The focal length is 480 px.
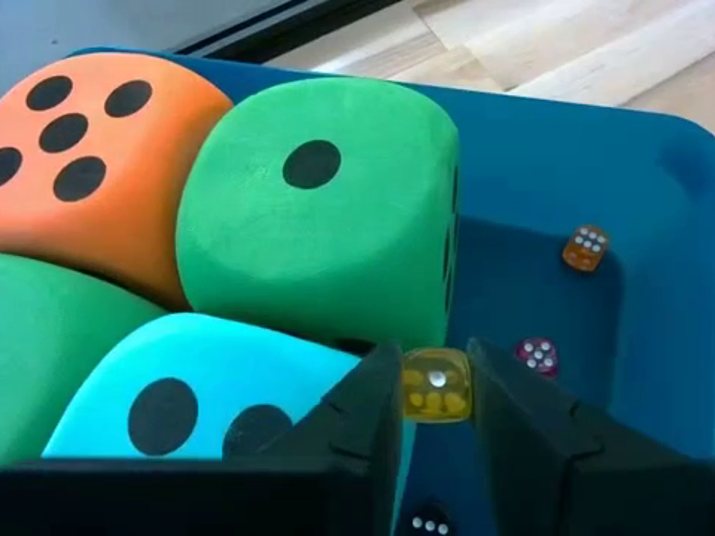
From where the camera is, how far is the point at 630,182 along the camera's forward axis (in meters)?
0.154

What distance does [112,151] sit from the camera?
15.4 cm

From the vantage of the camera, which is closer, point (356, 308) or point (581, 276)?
point (356, 308)

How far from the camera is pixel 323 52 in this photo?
0.919ft

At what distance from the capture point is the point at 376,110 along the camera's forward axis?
0.144 m

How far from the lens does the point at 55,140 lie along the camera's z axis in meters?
0.161

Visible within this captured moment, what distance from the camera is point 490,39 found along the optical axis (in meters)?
0.261

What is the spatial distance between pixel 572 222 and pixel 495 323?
1.97 inches

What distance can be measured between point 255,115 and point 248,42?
15.0cm

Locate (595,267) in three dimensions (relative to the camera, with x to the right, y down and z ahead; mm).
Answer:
(96, 0, 188)

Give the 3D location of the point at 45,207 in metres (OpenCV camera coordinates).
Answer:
(-0.092, -0.018, 0.149)

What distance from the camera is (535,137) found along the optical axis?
0.157 m

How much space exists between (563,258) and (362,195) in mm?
107

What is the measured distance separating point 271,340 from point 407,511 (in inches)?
3.62

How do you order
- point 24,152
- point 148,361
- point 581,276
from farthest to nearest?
point 581,276 > point 24,152 > point 148,361

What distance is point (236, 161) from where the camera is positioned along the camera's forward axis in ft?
0.477

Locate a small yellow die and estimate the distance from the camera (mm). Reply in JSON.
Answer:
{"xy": [437, 378], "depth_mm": 97}

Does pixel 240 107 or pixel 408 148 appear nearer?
pixel 408 148
